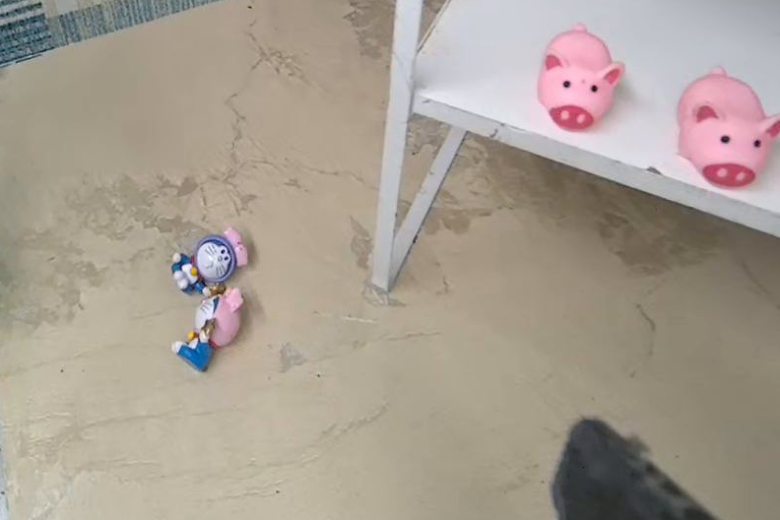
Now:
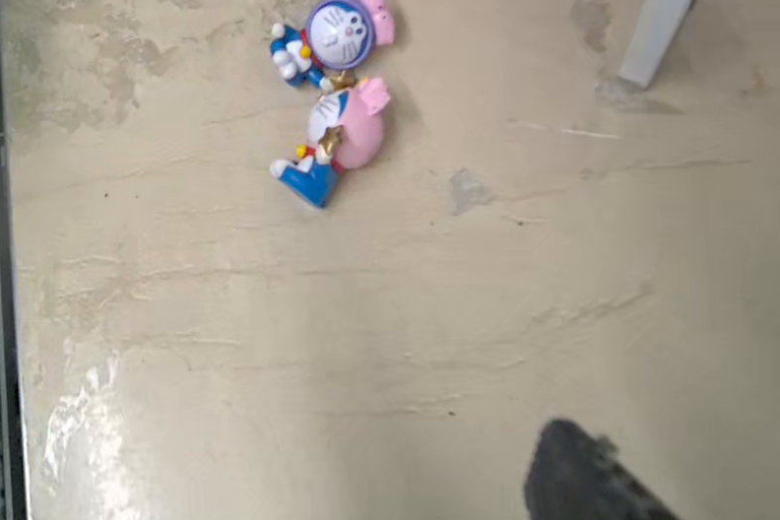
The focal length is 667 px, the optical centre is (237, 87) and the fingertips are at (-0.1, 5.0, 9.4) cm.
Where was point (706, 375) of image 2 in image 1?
[411, 457]
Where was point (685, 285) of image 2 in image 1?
[403, 405]
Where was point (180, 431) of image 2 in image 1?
out of view
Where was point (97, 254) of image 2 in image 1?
[56, 411]
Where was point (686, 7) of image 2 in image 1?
[411, 241]
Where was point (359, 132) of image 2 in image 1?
[225, 321]
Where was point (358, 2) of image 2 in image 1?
[226, 240]
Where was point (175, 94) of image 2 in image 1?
[108, 299]
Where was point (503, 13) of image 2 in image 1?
[313, 244]
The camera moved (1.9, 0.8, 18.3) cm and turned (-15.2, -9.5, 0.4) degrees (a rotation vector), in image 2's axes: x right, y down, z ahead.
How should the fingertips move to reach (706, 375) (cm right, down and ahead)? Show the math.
Same point in image 1: (411, 457)
Lens distortion: small
Without the rotation = (411, 457) rotated by (15.2, 9.5, -0.4) degrees = (513, 263)
Parallax in x = 513 − 706 = -193 px
Pixels from centre = 513 − 237 = 276 px
Depth = (focal length × move right − pixels from centre × move ahead) / parallax = (667 × 1.9 − 276 × 18.3) / (-193) = (1267.3 − 5050.8) / (-193) = -3783.5 / (-193) = 19.6 cm
Right of the camera ≈ 13.8 cm
Down from the camera ≈ 8.0 cm
From the fingertips = (right, down, depth) − fingertips = (13.8, 8.0, 19.6) − (-0.1, 5.0, 9.4) = (13.9, 3.0, 10.2) cm
Is that point where the fingertips would close? no
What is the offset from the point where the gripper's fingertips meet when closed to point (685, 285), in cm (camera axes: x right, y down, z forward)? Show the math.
Same point in image 1: (403, 405)
Lens distortion: small
Without the rotation = (403, 405) rotated by (15.2, 9.5, -0.4) degrees = (509, 217)
Parallax in x = 509 − 685 = -176 px
Pixels from centre = 509 − 237 = 272 px
Depth = (focal length × move right − pixels from centre × move ahead) / parallax = (667 × 1.9 − 272 × 18.3) / (-176) = (1267.3 − 4977.6) / (-176) = -3710.3 / (-176) = 21.1 cm
Right of the camera ≈ 14.2 cm
Down from the camera ≈ 5.9 cm
From the fingertips = (right, down, depth) − fingertips = (14.2, 5.9, 21.1) − (-0.1, 5.0, 9.4) = (14.3, 0.9, 11.7) cm
Is that point where the fingertips would close? no
